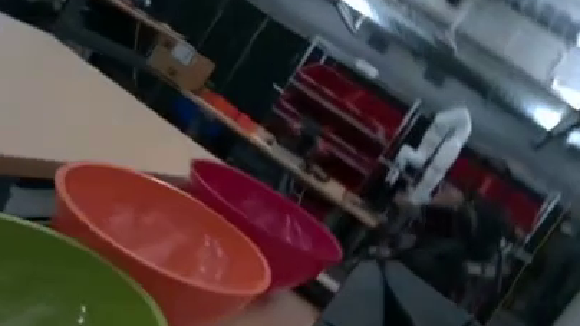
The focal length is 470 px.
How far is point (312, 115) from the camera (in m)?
4.172
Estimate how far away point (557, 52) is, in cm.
403.9
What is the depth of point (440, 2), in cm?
425.1
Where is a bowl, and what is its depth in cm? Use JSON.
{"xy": [151, 229], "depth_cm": 51.5}
